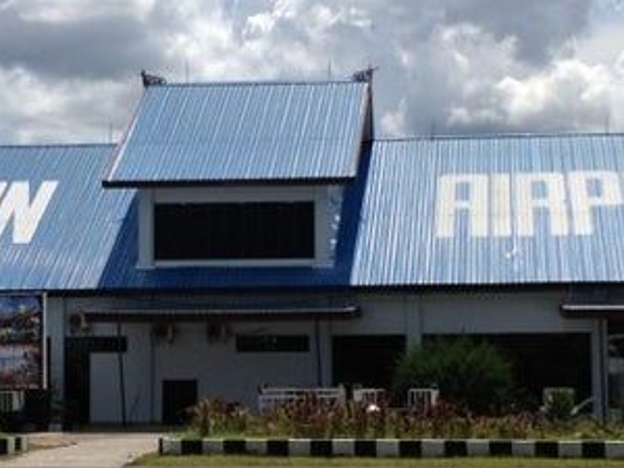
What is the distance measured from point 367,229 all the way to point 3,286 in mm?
8883

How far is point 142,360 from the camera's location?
1518 inches

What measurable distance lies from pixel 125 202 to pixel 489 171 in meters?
9.42

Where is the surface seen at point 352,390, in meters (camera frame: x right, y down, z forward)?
(0.90, 3.45, 36.14)

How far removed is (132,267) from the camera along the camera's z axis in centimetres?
3900

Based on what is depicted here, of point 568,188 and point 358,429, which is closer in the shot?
point 358,429

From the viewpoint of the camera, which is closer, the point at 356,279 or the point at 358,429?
the point at 358,429

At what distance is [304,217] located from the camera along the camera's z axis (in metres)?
39.0

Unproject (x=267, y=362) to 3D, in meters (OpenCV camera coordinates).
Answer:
(-1.05, 3.04, 38.43)

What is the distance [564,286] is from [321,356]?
19.1 feet

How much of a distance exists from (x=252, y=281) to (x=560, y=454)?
560 inches

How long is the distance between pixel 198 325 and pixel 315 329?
9.12ft

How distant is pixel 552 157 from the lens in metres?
42.6

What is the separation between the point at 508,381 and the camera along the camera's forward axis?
34.0 meters

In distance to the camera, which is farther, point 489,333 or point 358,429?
point 489,333

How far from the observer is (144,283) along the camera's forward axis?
38.3m

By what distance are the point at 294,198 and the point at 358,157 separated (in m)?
2.43

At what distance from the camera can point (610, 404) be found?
36909 mm

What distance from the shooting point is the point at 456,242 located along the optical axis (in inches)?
1522

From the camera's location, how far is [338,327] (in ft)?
125

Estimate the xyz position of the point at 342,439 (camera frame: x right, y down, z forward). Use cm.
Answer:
(48, 326, 2591)
